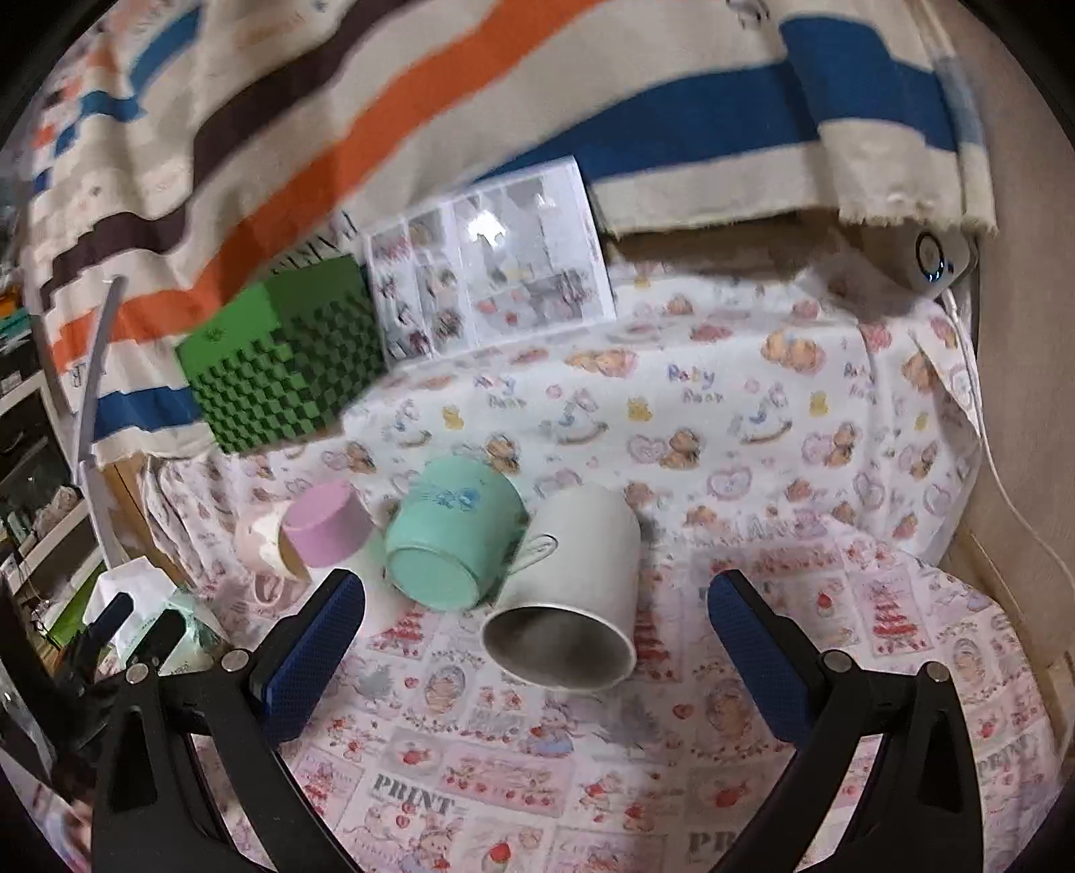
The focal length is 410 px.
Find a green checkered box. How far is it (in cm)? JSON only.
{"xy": [293, 350], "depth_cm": 27.3}
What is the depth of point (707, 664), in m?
0.206
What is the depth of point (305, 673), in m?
0.068
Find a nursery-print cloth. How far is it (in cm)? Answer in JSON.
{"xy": [435, 762], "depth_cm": 18.6}
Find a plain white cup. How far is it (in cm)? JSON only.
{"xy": [557, 628], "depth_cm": 26.1}
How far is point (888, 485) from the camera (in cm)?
23.0
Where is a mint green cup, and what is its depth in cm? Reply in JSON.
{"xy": [457, 526], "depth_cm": 26.9}
